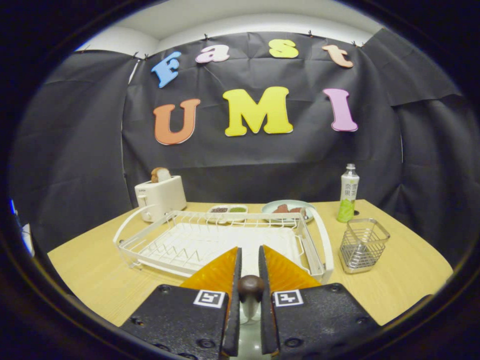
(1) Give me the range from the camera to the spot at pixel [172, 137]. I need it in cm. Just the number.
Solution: 83.1
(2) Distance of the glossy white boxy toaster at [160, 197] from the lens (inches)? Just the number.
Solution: 20.0
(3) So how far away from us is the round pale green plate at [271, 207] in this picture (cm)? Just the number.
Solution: 61.1
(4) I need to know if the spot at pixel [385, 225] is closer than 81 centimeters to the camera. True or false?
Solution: True
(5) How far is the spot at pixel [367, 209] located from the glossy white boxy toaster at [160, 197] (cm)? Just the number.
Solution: 78.5
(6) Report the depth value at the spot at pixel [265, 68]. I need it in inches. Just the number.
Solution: 27.5
